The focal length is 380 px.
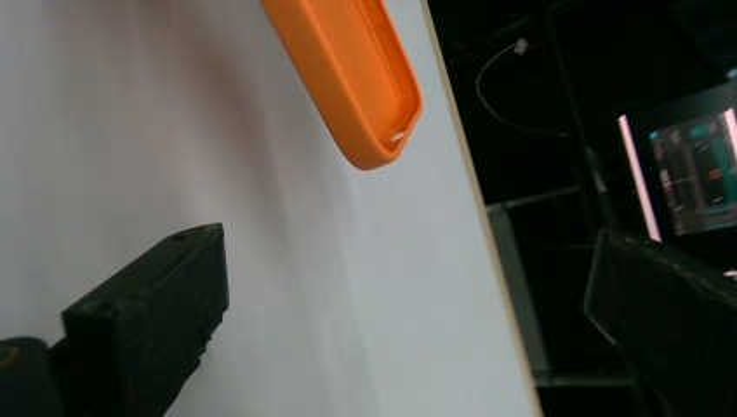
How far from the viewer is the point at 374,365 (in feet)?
0.68

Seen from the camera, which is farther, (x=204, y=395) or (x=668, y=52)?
(x=668, y=52)

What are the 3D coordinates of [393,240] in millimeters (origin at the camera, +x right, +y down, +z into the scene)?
(18, 21, 255)

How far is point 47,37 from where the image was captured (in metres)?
0.12

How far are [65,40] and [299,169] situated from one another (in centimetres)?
10.3

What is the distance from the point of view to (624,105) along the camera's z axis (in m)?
1.45

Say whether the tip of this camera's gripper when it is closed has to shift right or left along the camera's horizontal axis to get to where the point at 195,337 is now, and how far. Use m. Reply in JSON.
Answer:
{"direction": "left", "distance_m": 0.044}

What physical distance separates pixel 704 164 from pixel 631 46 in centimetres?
53.6

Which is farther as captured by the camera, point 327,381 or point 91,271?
point 327,381

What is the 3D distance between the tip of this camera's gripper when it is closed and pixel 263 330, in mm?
79

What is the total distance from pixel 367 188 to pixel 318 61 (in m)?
0.14

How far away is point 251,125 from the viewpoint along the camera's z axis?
17.4 cm

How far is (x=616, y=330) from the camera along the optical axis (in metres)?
0.08

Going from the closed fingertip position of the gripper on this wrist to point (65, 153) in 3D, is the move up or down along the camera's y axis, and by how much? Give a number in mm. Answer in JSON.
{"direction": "up", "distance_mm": 25}

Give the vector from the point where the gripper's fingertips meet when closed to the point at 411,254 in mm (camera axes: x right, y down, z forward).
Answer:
(22, 24, 158)

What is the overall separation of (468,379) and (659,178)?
1649mm

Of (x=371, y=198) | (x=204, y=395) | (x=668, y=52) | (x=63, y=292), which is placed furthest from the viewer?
(x=668, y=52)

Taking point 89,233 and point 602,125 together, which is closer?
point 89,233

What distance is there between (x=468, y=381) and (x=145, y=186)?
27.3 centimetres

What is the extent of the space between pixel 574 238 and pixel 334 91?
2.07 m

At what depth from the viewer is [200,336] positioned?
7.9cm

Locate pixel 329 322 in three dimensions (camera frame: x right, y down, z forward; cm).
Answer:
(-1.9, 5.6, 18.7)

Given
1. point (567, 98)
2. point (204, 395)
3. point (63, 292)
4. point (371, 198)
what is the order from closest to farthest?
point (63, 292)
point (204, 395)
point (371, 198)
point (567, 98)

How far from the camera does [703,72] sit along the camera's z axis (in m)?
1.35

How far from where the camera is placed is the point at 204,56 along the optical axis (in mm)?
161

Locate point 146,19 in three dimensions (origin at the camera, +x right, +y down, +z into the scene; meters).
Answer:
(-0.084, -0.073, 0.143)

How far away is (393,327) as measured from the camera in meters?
0.23
